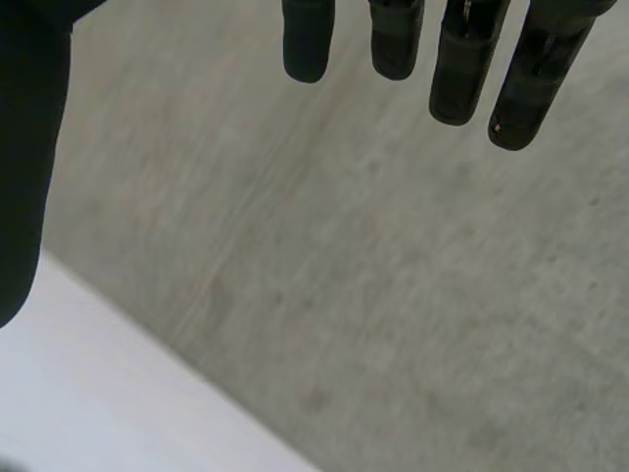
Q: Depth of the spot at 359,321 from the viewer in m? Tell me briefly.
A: Roughly 0.669m from the viewpoint.
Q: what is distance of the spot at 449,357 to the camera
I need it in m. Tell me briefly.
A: The camera is 0.640m from the spot at 449,357.
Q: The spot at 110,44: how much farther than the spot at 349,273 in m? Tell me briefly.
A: That's about 0.104m.
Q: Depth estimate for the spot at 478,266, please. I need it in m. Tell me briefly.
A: About 0.636m from the camera.
